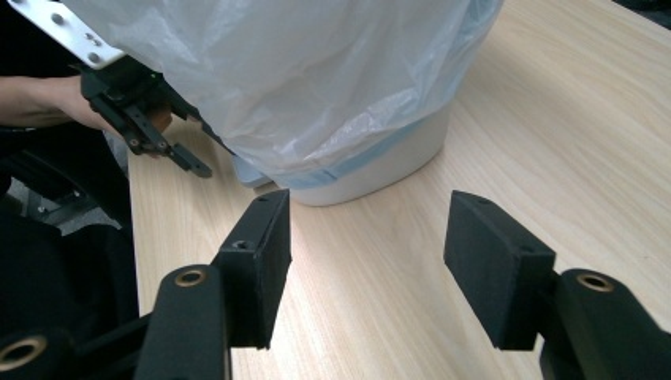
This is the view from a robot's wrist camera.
Q: The bag seen at (317, 72) — depth?
A. 0.05 m B. 0.09 m C. 0.02 m D. 0.18 m
A: D.
Q: In the actual world, the bag seen at (317, 72) is how far from point (551, 91)?
A. 0.14 m B. 0.29 m C. 0.20 m
A: B.
Q: Report the depth value at point (551, 91).
A. 0.10 m B. 0.05 m C. 0.35 m D. 0.19 m
A: C.
Q: Estimate depth: point (443, 281).
A. 0.13 m B. 0.27 m
A: B.
Q: Which one is more distant from the lens: point (18, 165) or point (356, 176)?
A. point (18, 165) B. point (356, 176)
A: A.
